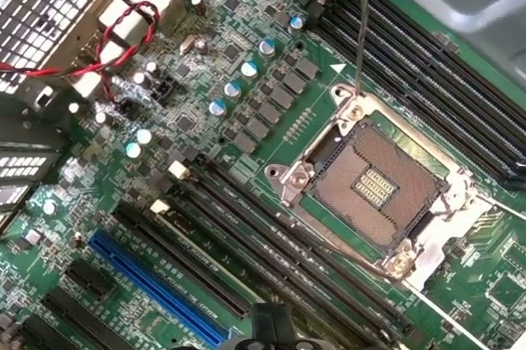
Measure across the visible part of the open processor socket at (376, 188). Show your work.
Physical size: about 8.6 cm
Endpoints: (315, 138), (443, 244)
Size in pixels = sqrt((443 - 315)^2 + (244 - 138)^2) = 166 px
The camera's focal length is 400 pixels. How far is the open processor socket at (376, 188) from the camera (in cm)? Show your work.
Depth = focal length * physical size / size in pixels = 400 * 8.6 / 166 = 20.7 cm
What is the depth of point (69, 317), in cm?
20.9
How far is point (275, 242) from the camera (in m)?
0.212
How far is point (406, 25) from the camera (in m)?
0.208
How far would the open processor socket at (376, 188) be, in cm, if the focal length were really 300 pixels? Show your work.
Depth = focal length * physical size / size in pixels = 300 * 8.6 / 166 = 15.5 cm
